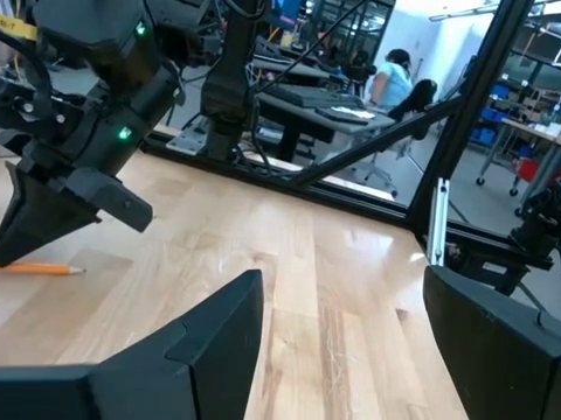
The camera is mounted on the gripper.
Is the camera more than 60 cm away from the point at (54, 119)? No
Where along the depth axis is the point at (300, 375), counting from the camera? 30.1 cm
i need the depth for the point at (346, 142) 107.0 cm
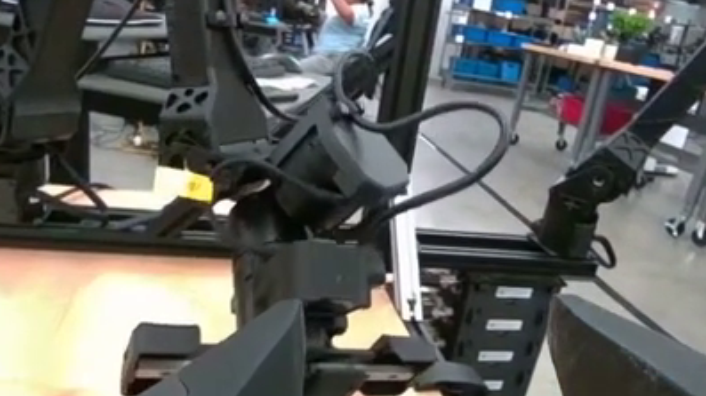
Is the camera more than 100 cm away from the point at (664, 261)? Yes
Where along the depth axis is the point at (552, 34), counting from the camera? 504.5 cm
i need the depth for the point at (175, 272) 53.7 cm
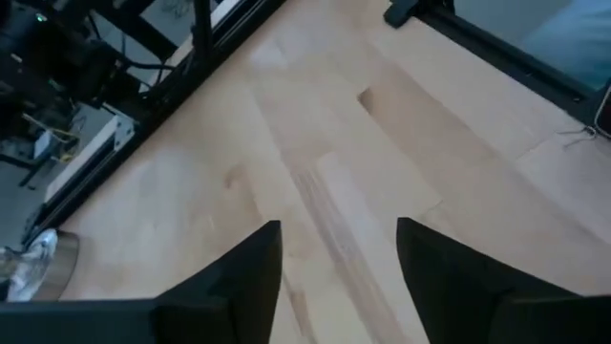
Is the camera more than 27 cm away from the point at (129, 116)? Yes
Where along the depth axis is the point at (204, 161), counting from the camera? 39.0 cm
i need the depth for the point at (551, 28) 21.4 cm
